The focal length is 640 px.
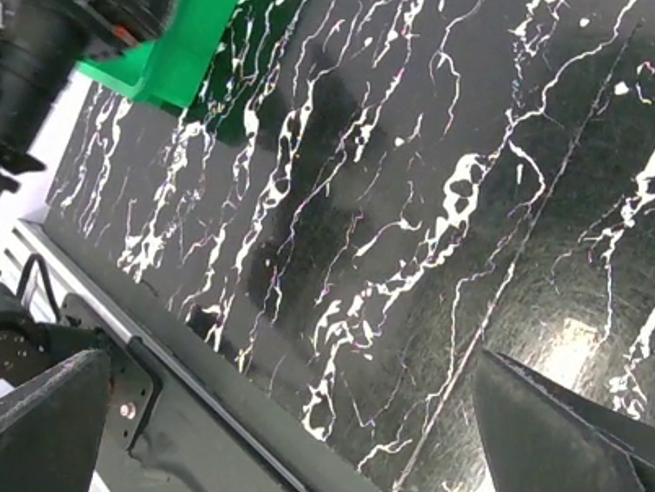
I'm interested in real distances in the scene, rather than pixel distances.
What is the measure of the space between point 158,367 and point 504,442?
0.448m

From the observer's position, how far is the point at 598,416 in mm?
103

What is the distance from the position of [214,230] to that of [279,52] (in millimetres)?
155

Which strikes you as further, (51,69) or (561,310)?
(51,69)

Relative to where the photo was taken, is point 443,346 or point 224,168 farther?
point 224,168

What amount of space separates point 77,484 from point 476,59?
1.160ft

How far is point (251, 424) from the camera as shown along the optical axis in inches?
17.91

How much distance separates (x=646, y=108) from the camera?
32.9cm

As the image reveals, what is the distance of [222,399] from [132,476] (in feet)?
0.385

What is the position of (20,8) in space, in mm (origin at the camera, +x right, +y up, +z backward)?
(-210, 162, -432)

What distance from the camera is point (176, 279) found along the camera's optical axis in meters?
0.549

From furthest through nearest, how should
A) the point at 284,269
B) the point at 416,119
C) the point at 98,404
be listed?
1. the point at 284,269
2. the point at 416,119
3. the point at 98,404

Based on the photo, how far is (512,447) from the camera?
0.409 feet

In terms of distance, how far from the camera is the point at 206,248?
0.533 m

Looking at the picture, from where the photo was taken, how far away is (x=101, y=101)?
2.377 ft

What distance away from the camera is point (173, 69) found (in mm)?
569

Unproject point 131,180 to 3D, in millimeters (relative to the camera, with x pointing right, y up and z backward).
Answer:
(-199, 66, -639)

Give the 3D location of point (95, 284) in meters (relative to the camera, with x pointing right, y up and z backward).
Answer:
(-0.239, -0.039, -0.644)

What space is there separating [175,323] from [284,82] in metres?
0.221

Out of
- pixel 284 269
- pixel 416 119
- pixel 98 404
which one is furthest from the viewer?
pixel 284 269

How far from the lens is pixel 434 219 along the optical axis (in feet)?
1.291

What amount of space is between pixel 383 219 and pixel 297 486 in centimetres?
18.5

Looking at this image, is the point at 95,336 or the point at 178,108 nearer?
the point at 95,336
